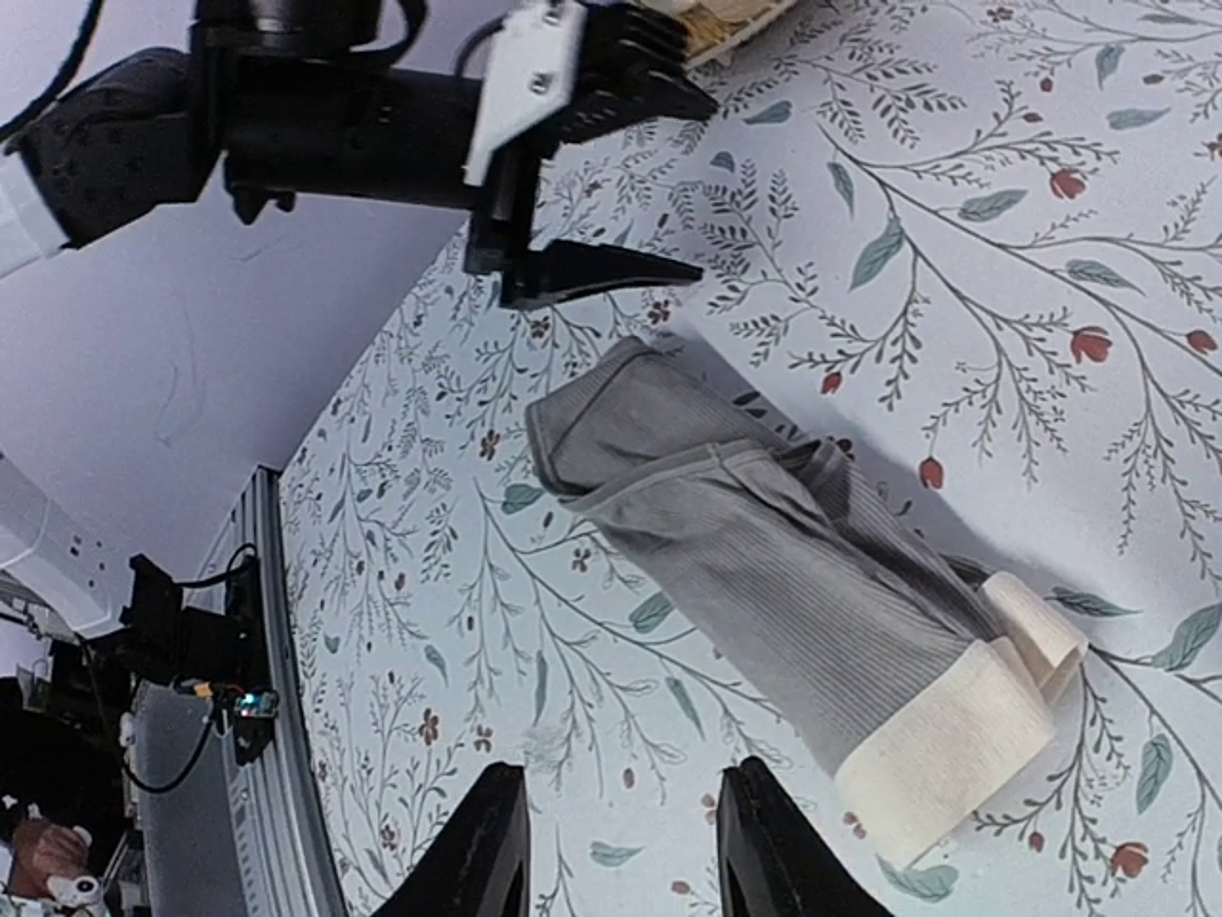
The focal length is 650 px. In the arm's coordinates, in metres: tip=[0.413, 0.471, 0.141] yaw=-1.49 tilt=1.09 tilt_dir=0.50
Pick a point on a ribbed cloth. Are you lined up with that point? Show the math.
Ribbed cloth: pixel (766, 535)
Going straight down, the gripper lands at: (836, 768)
Offset right in the image ≈ -0.018 m
Offset up in the image ≈ 0.078 m
Image right, in the arm's axes = (cos(yaw), sin(yaw)) = (cos(-1.49), sin(-1.49)) = (0.081, -0.997)
Image up, in the arm's axes = (-sin(yaw), cos(yaw)) = (0.997, 0.081)
Move = offset right × image right + offset up × image up = -0.018 × (0.081, -0.997) + 0.078 × (0.997, 0.081) = (0.076, 0.024) m
Target = tip + move = (0.413, 0.471) + (0.076, 0.024) = (0.489, 0.495) m
Distance to move = √(0.076² + 0.024²) = 0.080 m
Lined up (within 0.02 m)? 0.080 ≥ 0.02, so no
